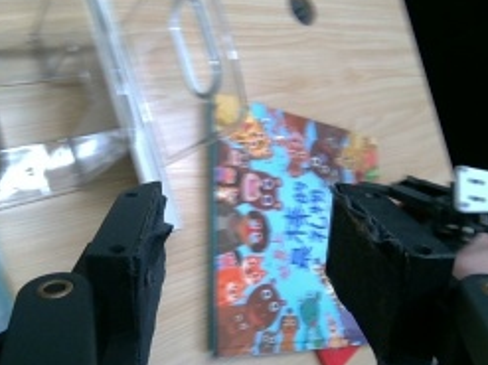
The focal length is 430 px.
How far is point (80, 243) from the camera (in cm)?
37.1
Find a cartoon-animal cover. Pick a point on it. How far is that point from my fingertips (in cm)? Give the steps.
Where the fingertips would meet: pixel (243, 218), depth ~ 11.2 cm
Cartoon-animal cover: pixel (285, 156), depth ~ 48.7 cm
Ahead = object depth - fingertip depth = 48.7 - 11.2 = 37.5 cm
Right of the fingertips ~ 8.1 cm
Down from the fingertips ~ -6.4 cm
Total distance = sqrt(ahead**2 + right**2 + down**2) = sqrt(37.5**2 + 8.1**2 + (-6.4)**2) = 38.9 cm
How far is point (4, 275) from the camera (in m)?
0.33
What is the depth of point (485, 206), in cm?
42.5
